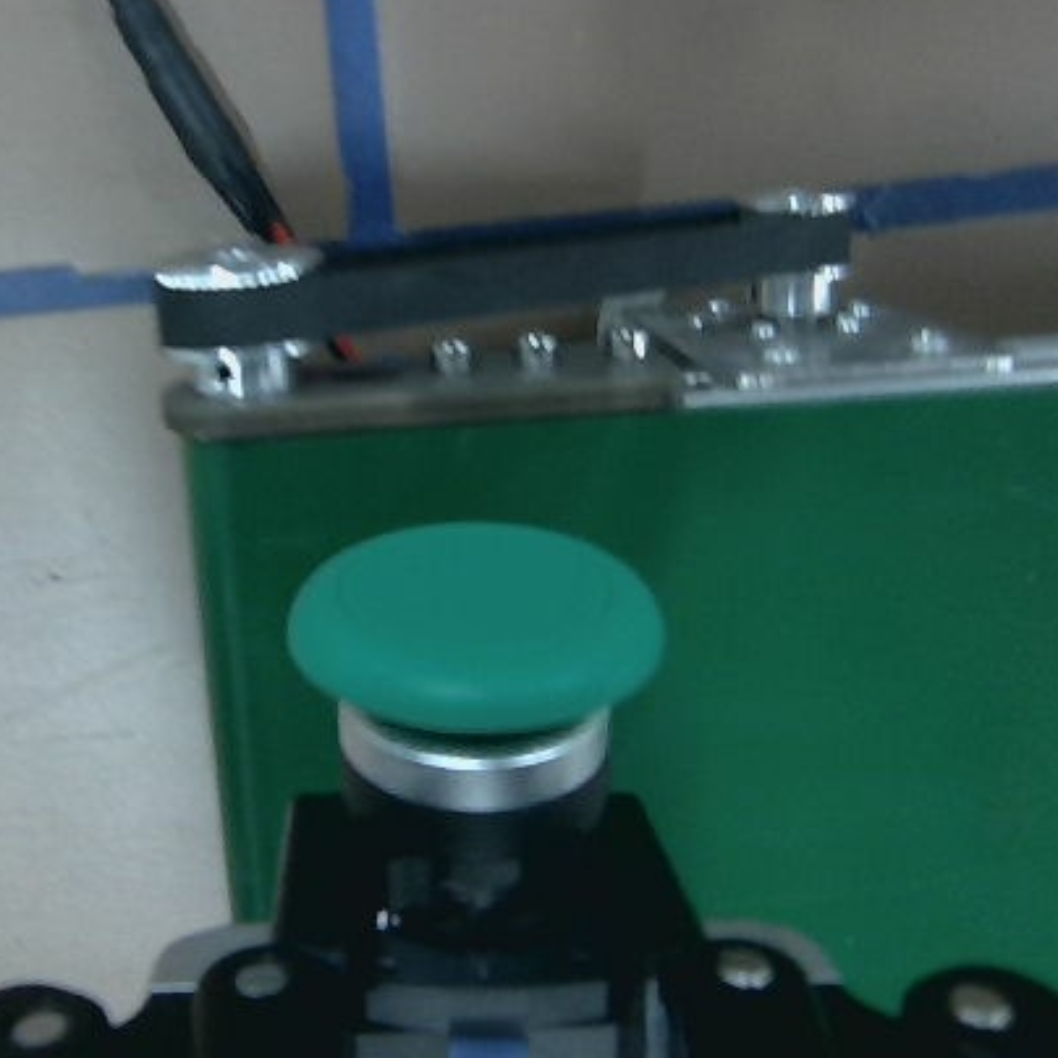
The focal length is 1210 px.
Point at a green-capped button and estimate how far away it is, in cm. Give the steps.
Location: (470, 627)
Edge pixels: (289, 628), (661, 628)
Apparent size = 661 - 289 = 372 px
Actual size ~ 4.4 cm
Depth = focal length * actual size / apparent size = 1210 * 4.4 / 372 = 14.3 cm
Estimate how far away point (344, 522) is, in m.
0.193
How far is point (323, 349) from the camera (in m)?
0.193
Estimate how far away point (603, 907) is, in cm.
13.5
